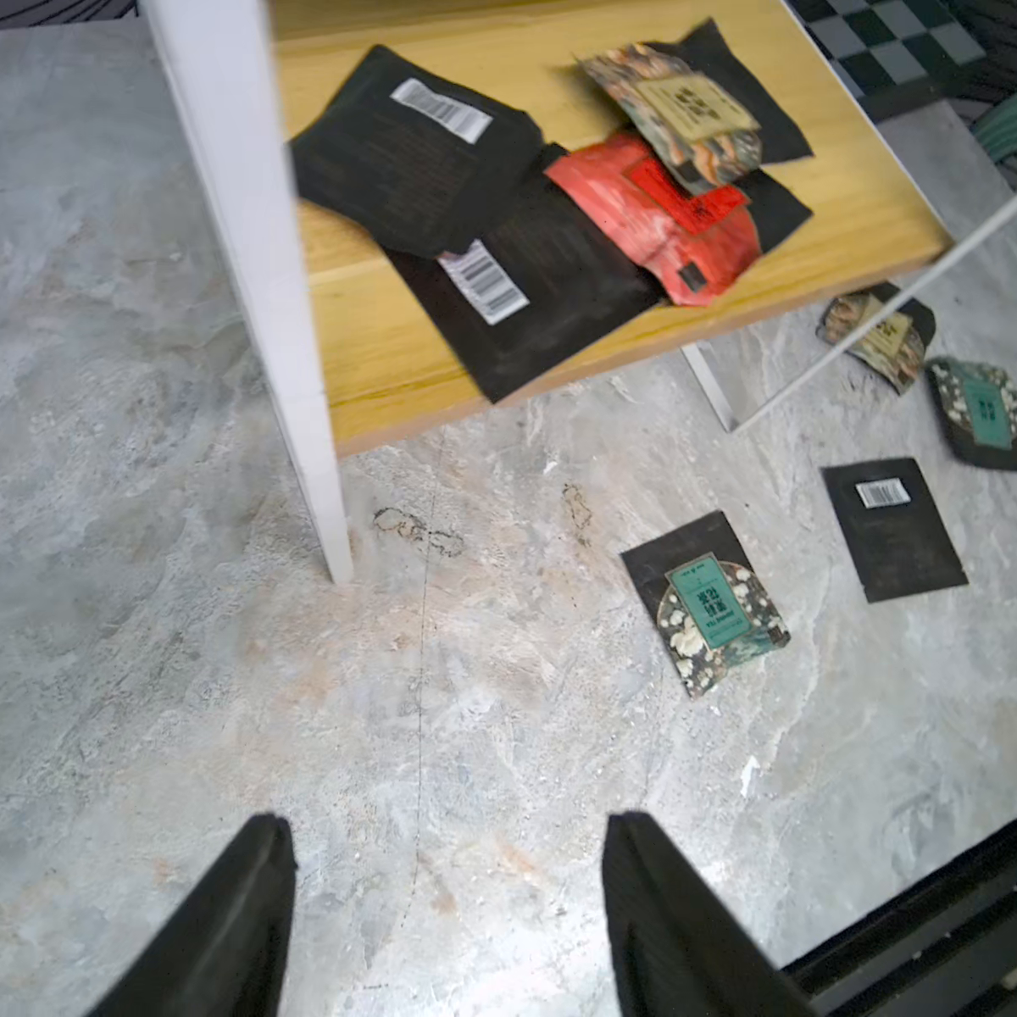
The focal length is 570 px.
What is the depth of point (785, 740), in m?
0.34
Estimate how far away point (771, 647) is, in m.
0.35
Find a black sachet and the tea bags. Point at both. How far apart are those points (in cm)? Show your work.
Black sachet: pixel (533, 298), depth ≈ 19.9 cm
Tea bags: pixel (630, 175), depth ≈ 21.5 cm
Difference in the image plane ≈ 6.3 cm
Depth difference = 21.5 - 19.9 = 1.6 cm
Distance = √(difference in the image plane² + depth difference²) = √(6.3² + 1.6²) = 6.5 cm
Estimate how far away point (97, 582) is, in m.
0.31
